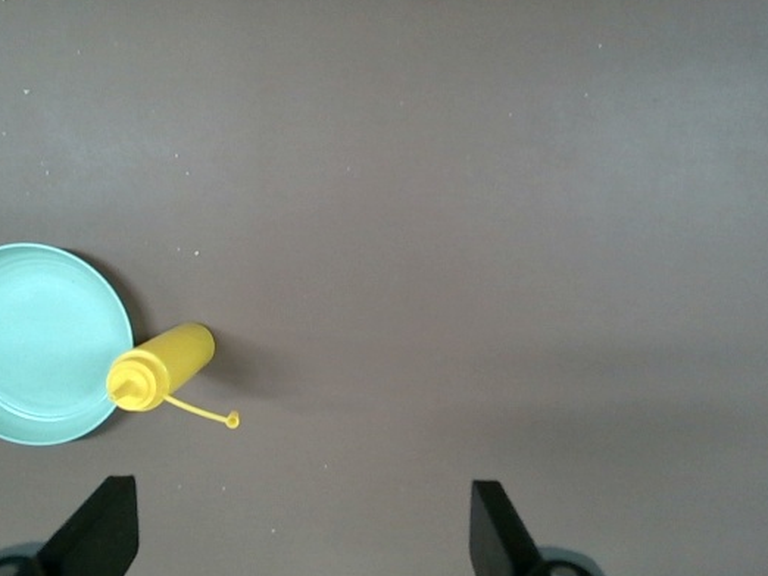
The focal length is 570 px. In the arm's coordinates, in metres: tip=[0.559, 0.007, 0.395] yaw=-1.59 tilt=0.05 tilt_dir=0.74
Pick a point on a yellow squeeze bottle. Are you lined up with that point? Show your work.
Yellow squeeze bottle: at (152, 371)
Spot straight below the gripper: (344, 314)
Error right in the picture: about -0.139 m
Error up in the picture: about -0.022 m
Picture right, in the arm's axes = (cos(yaw), sin(yaw)) = (cos(-1.59), sin(-1.59)) = (-0.019, -1.000)
Picture up, in the arm's axes = (-sin(yaw), cos(yaw)) = (1.000, -0.019)
Move = error right * picture right + error up * picture up = -0.139 * (-0.019, -1.000) + (-0.022) * (1.000, -0.019) = (-0.019, 0.139) m
New position = tip + move = (0.559, 0.007) + (-0.019, 0.139) = (0.540, 0.146) m
Length of the move = sqrt((-0.019)^2 + 0.139^2) = 0.140 m
Lined up (within 0.02 m)? 0.140 >= 0.02, so no
